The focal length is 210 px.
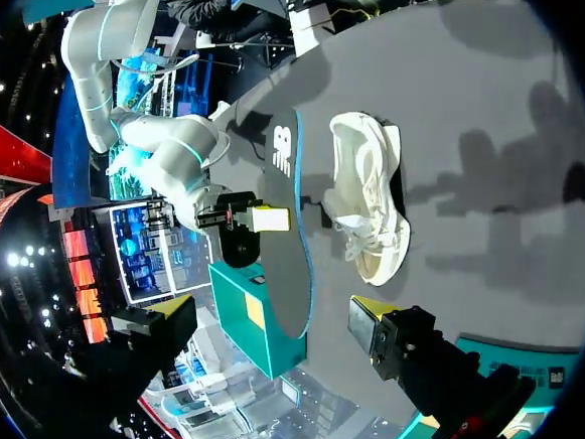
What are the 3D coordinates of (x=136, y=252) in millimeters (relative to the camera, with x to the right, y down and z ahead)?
(-4251, 886, 4648)

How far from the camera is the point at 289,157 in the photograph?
20.5 cm

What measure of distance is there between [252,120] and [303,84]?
0.244 meters

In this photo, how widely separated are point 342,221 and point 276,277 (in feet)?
0.332

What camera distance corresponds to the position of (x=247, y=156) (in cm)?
68.4

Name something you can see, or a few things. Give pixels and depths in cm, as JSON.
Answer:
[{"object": "shoe", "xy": [370, 208], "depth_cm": 27.2}]

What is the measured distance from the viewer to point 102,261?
4096 millimetres

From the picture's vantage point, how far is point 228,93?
2.261 m

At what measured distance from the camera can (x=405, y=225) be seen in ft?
1.056

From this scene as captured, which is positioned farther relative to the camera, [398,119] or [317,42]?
[317,42]

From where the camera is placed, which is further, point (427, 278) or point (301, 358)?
point (301, 358)

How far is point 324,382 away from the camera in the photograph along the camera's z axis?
21.12 inches

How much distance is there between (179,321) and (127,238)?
620.1 cm

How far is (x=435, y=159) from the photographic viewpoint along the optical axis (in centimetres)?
27.4

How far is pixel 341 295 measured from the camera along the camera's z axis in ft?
1.516

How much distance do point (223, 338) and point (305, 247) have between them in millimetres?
4775

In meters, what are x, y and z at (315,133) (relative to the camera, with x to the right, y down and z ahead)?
(0.054, -0.194, 0.454)

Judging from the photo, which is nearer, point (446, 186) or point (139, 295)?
point (446, 186)
